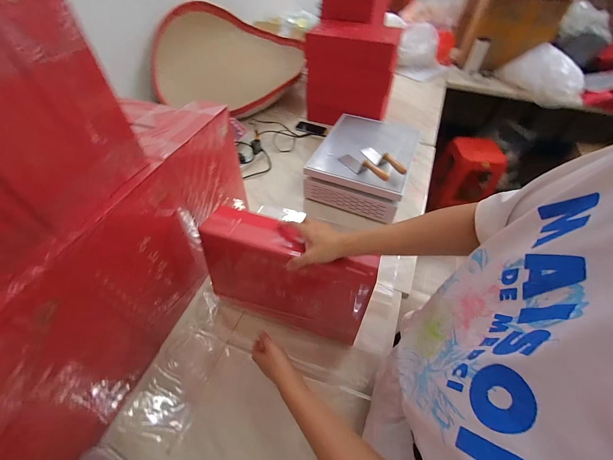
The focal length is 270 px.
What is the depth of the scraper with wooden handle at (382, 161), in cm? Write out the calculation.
Edge pixels: (360, 151), (406, 167)
Physical span ≈ 15.6 cm
Apparent span = √((406 − 360)² + (167 − 151)²) = 49 px
Distance = focal length × physical span ÷ apparent span = 270 × 15.6 ÷ 49 = 86.0 cm
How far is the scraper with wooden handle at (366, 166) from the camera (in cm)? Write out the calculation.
Edge pixels: (338, 160), (389, 174)
Physical span ≈ 16.6 cm
Apparent span = √((389 − 338)² + (174 − 160)²) = 53 px
Distance = focal length × physical span ÷ apparent span = 270 × 16.6 ÷ 53 = 84.6 cm
